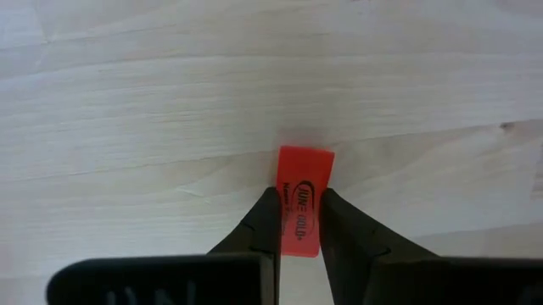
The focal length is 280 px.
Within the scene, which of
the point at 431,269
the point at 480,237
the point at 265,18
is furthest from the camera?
the point at 480,237

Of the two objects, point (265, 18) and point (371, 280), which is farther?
point (265, 18)

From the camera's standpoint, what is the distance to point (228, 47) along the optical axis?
0.09m

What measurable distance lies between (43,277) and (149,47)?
11.2 centimetres

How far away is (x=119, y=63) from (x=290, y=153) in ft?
0.21

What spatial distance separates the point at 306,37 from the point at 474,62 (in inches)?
2.16

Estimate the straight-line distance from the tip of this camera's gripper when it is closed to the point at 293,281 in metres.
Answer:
0.03

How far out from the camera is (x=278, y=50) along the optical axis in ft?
0.28

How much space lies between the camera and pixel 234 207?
0.349ft

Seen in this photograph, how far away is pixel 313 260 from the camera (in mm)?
109

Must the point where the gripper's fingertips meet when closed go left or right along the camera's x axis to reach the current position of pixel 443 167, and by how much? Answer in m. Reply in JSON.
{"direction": "right", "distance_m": 0.048}

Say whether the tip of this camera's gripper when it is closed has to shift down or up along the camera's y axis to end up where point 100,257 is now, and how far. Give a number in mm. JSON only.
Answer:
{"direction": "down", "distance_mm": 25}

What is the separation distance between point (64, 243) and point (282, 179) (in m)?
0.10

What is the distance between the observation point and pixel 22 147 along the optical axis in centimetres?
9.8

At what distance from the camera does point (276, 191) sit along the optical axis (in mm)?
101

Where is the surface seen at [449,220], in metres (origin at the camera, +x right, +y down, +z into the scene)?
(0.065, 0.024, 0.101)

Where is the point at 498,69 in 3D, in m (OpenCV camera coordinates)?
(0.073, -0.028, 0.088)

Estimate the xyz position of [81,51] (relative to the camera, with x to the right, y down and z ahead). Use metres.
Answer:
(-0.062, -0.033, 0.087)

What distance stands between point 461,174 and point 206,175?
0.09m

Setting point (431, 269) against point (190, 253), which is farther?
point (190, 253)

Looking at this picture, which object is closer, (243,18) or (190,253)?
(243,18)

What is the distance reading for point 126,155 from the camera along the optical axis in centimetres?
9.9

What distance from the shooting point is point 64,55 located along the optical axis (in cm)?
8.7

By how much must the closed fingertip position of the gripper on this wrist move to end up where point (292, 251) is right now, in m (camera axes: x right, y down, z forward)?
(-0.003, 0.017, -0.007)

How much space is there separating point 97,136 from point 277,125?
0.209 feet

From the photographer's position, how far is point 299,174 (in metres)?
0.10

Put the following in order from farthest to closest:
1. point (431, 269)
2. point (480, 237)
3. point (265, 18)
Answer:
point (480, 237) → point (265, 18) → point (431, 269)
